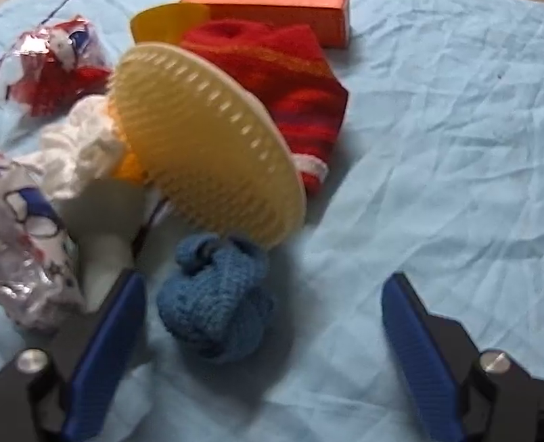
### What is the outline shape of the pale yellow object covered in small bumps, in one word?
Oval

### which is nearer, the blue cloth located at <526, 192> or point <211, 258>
Point <211, 258>.

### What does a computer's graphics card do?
It processes the images and video that are shown on the screen.

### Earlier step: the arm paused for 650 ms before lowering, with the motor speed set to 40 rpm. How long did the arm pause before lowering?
650 ms

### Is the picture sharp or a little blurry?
A little blurry

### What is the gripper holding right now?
The gripper is open and isn't holding anything.

